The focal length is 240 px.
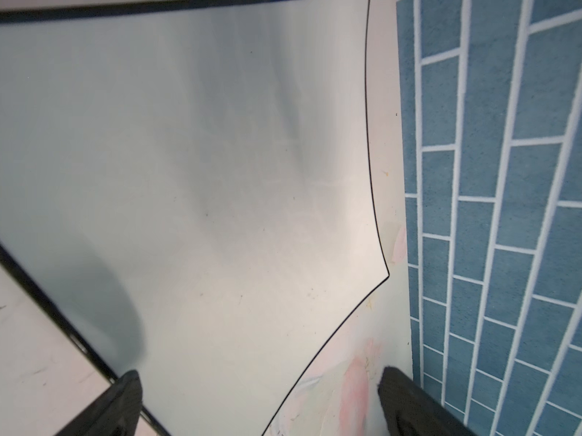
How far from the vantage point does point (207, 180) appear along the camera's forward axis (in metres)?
0.139

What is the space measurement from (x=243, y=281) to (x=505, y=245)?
34.3 centimetres

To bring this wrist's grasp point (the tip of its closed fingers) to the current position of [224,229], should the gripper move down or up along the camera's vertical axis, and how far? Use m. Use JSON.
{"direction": "up", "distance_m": 0.051}

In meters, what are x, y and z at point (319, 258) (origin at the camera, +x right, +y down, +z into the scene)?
(0.025, 0.036, 0.230)

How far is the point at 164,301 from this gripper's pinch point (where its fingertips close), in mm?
70

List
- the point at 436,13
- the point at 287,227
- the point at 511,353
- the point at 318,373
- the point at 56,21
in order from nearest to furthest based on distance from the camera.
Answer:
the point at 56,21 < the point at 287,227 < the point at 318,373 < the point at 436,13 < the point at 511,353

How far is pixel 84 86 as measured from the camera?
0.095 meters

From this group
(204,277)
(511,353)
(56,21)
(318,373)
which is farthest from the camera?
(511,353)

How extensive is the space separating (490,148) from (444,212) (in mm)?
89

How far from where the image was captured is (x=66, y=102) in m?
0.090

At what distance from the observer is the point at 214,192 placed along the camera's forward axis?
0.469ft

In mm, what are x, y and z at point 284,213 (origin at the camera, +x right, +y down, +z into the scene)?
(-6, -2, 189)

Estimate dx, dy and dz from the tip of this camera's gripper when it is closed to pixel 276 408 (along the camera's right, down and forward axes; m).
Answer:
(0.000, 0.103, 0.121)

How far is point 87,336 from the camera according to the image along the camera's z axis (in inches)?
3.92

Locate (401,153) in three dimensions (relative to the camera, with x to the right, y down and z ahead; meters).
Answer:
(0.132, -0.071, 0.328)

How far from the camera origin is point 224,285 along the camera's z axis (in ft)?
0.507

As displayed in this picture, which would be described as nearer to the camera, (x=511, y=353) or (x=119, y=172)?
(x=119, y=172)

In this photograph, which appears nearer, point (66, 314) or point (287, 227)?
point (66, 314)

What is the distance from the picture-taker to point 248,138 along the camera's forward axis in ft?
0.516

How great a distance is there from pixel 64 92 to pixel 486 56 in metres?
0.343

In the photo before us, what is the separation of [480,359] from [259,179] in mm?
503

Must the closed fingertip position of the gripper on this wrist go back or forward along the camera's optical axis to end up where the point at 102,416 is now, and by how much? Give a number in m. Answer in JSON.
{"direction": "back", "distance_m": 0.032}

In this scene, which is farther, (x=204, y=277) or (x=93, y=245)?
(x=204, y=277)

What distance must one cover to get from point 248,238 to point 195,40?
0.352 ft

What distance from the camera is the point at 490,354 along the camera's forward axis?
16.73 inches

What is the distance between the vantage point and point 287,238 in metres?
0.194

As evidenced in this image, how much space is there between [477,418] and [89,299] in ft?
2.318
